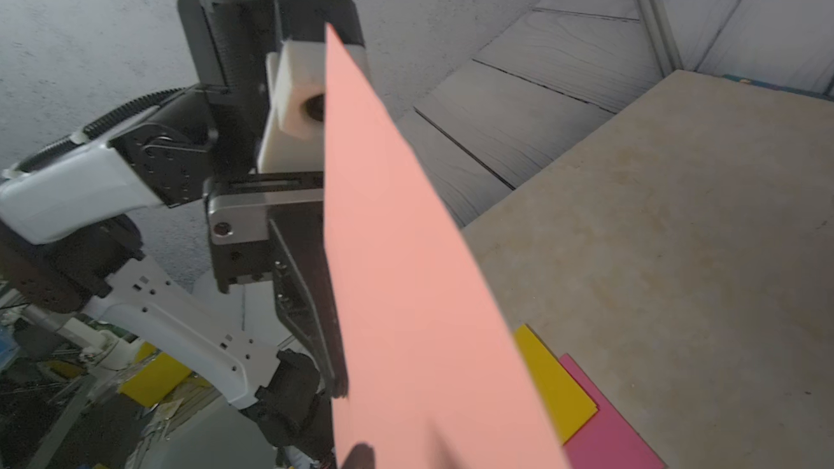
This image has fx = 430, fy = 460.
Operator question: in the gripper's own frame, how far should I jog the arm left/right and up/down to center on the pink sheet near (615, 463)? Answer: Shift 5.6 in to the right and 10.5 in down.
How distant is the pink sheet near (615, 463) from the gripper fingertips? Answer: 13.8 in in a straight line.
